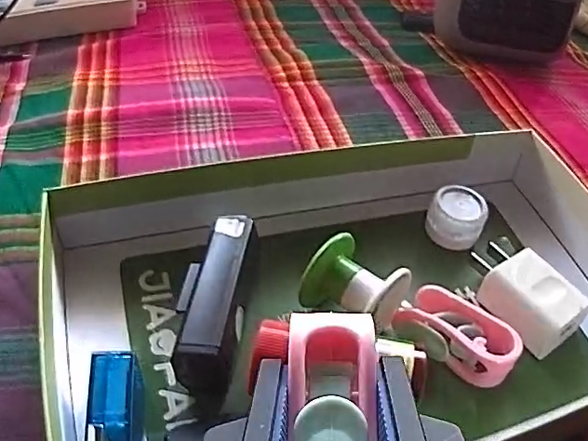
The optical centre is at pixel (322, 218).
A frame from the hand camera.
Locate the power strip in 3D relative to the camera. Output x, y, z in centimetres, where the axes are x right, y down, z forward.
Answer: -19.8, -16.5, 37.9
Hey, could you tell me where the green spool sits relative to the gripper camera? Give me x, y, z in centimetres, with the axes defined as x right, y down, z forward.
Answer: 0.6, 1.6, 21.5
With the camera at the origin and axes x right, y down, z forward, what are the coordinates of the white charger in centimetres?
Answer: 8.5, 2.9, 22.4
